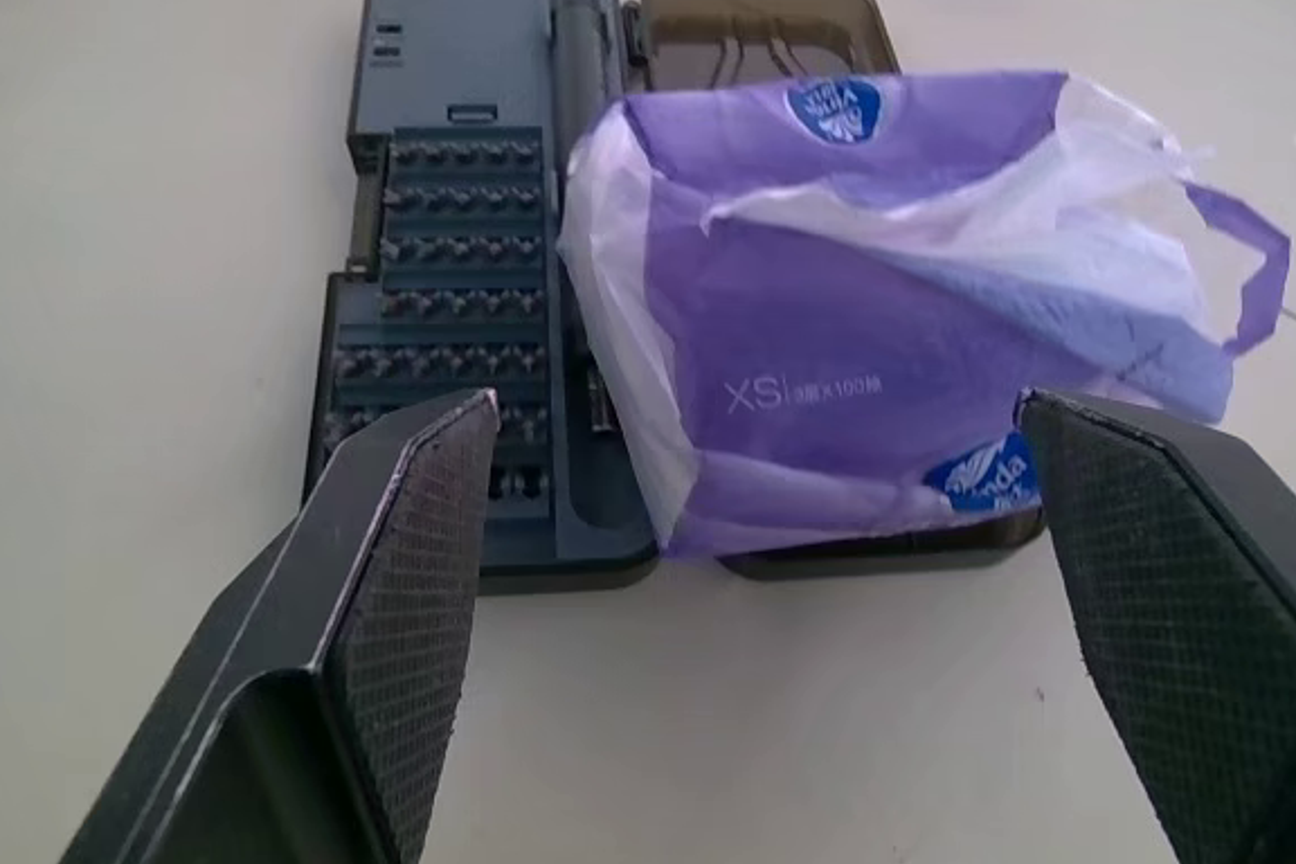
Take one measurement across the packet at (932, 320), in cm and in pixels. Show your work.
True span ≈ 9.1 cm
Endpoints: (905, 75), (956, 524)
Span in the image = √((956 - 905)² + (524 - 75)²) = 452 px
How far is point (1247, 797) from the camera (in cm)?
6.3
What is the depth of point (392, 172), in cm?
23.0
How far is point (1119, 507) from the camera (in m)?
0.081
